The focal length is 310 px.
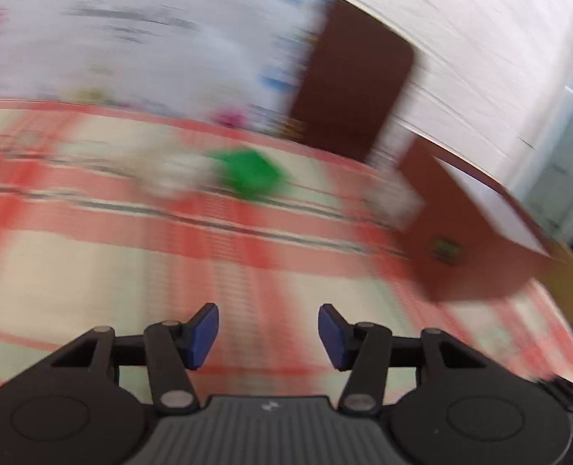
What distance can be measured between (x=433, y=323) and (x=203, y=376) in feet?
0.702

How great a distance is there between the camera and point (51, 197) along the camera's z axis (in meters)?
0.178

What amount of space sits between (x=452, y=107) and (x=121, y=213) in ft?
1.973

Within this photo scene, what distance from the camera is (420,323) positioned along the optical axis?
0.249 meters

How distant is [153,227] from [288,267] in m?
0.104

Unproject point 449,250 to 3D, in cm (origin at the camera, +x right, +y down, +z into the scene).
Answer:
(15.5, 1.6, 26.5)

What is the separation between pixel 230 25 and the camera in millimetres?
319

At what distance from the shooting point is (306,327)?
194 millimetres

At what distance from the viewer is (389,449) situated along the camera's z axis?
1.82 inches

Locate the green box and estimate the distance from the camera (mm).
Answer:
[249,173], 281 mm

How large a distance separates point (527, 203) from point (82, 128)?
1.148 meters

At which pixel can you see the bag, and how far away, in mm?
(176, 175), 227 mm

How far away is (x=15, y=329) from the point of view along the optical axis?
10.4cm

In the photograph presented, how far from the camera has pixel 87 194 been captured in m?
0.196

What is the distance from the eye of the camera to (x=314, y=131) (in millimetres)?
455

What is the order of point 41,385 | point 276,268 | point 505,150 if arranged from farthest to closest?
point 505,150 → point 276,268 → point 41,385

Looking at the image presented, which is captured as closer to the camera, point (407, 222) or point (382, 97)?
point (407, 222)

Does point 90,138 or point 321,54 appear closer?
point 90,138

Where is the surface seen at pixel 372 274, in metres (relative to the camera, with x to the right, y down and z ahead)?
(0.078, 0.038, 0.273)
